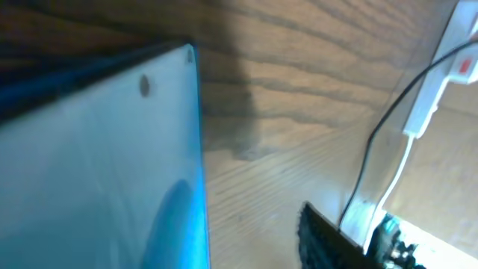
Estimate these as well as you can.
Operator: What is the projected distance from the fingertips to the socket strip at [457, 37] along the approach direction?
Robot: 29.7 centimeters along the approach axis.
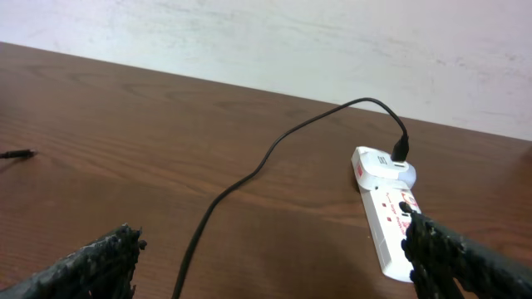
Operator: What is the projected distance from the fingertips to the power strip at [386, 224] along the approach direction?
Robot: 16.5 centimeters along the approach axis.
